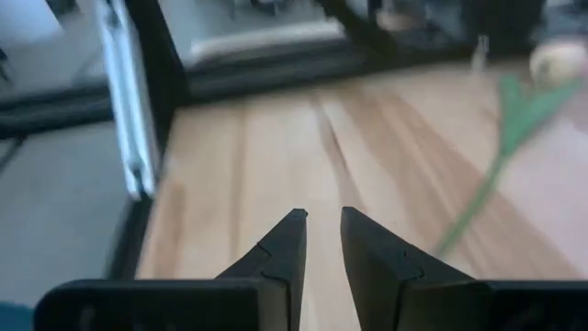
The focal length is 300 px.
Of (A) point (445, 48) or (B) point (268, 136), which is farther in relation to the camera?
(A) point (445, 48)

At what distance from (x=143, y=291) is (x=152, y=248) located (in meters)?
0.168

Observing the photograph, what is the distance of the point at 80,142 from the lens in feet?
0.910

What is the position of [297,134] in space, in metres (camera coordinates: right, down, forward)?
(0.002, -0.027, 0.252)

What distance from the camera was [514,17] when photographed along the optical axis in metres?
0.290

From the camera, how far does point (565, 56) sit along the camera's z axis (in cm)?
25.1

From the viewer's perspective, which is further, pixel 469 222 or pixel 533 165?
pixel 533 165

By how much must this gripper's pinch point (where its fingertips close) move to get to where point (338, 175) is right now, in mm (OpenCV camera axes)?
(20, -13, 103)

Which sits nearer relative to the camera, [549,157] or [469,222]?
[469,222]

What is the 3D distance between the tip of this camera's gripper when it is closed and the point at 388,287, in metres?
0.046

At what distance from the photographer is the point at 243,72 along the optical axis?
0.319 metres

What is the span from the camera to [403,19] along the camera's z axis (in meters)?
0.392

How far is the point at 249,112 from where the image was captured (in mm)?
285

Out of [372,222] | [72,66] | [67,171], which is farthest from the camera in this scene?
[72,66]

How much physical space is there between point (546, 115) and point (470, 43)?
10.5 centimetres

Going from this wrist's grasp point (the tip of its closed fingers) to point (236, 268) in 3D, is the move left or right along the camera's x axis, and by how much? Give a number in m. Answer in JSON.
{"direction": "left", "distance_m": 0.023}

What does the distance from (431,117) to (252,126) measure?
6.07 inches

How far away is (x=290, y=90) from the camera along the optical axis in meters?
0.303

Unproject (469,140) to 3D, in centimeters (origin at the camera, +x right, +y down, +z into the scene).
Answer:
(13.2, -2.0, 22.4)

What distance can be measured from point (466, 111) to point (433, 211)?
0.383ft

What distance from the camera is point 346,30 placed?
27.4 centimetres

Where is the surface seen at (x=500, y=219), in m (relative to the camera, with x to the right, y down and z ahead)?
(0.120, 0.030, 0.173)

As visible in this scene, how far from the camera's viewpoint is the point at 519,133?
0.716 ft

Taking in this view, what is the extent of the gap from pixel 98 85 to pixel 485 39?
405mm

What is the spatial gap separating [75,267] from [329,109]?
0.220m

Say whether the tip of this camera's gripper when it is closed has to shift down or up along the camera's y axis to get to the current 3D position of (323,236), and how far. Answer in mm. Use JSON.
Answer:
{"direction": "down", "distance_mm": 23}

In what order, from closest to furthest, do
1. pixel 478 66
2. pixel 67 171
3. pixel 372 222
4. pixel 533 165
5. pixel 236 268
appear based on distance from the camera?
1. pixel 236 268
2. pixel 372 222
3. pixel 533 165
4. pixel 67 171
5. pixel 478 66
